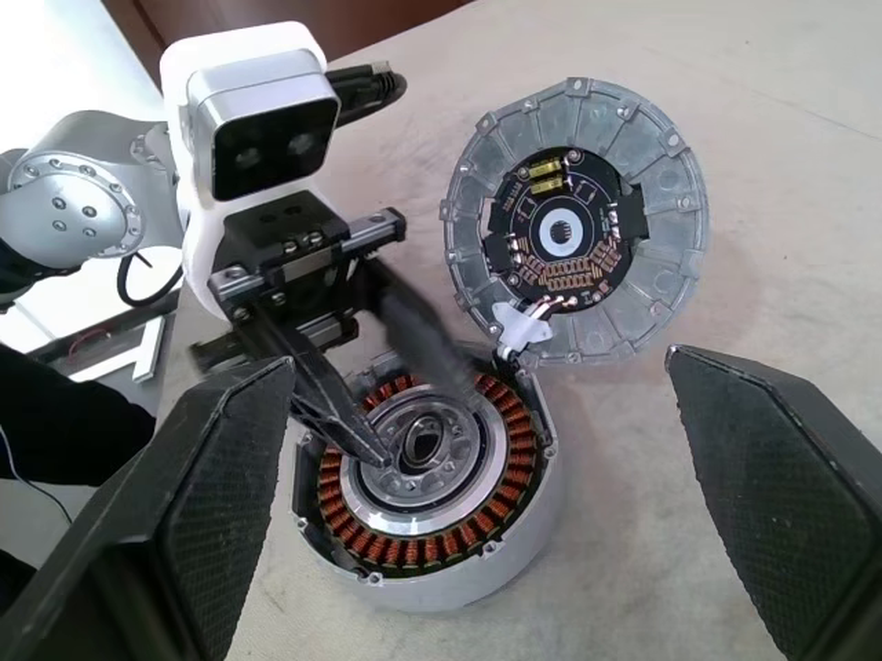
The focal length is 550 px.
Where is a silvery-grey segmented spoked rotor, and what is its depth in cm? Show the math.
Position in the image: (573, 207)
Edges: (558, 86), (593, 361)
Apparent span = sqrt((593 - 558)**2 + (361 - 86)**2) = 277 px
Actual span ~ 8.6 cm
Distance = focal length * actual span / apparent span = 550 * 8.6 / 277 = 17.1 cm
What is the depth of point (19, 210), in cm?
24.3
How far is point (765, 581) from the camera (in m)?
0.072
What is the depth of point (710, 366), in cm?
8.7
